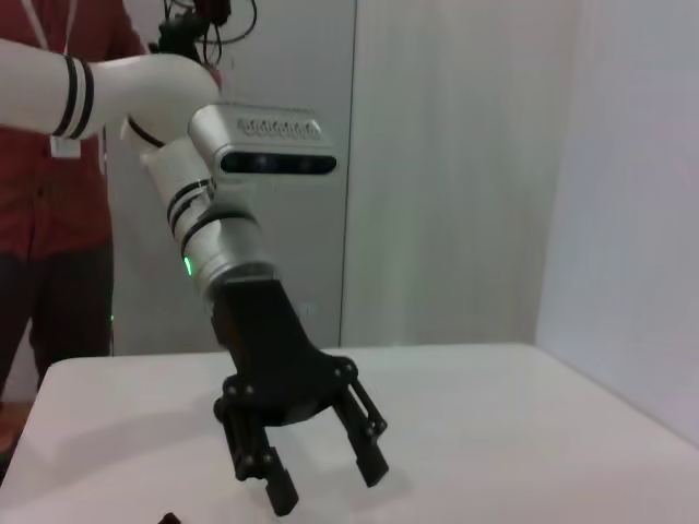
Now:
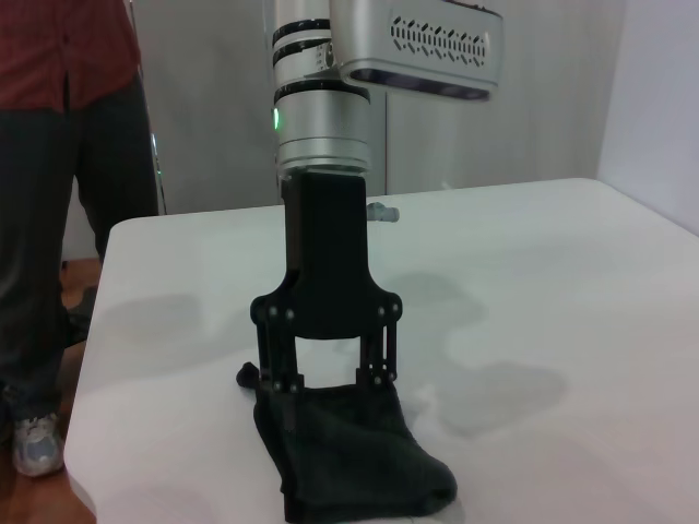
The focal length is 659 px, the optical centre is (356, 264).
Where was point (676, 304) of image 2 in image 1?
[607, 470]
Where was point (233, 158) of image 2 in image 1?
[189, 306]
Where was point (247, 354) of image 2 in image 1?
[173, 503]
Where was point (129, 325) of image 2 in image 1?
[53, 467]
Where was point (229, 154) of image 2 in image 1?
[186, 302]
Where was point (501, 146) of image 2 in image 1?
[450, 309]
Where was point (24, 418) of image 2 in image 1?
out of view
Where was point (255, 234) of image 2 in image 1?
[198, 379]
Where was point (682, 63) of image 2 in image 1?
[606, 243]
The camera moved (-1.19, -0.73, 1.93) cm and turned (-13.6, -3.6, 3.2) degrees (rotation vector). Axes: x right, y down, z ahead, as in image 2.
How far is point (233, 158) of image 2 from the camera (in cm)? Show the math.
Match in image 1: (189, 306)
Lens distortion: small
With the camera's turn undone = (189, 306) rotated by (13.6, 3.6, -3.2) degrees = (229, 157)
Shift in x = 229 − 233 = -4 px, too small to triangulate
Depth ≈ 194.1 cm
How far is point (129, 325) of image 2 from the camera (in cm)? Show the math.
Match in image 1: (53, 467)
Lens distortion: small
With the camera's turn undone = (53, 467) rotated by (13.6, 3.6, -3.2) degrees = (121, 316)
Shift in y = 316 − 325 = -9 px, too small to triangulate
Depth ≈ 52.9 cm
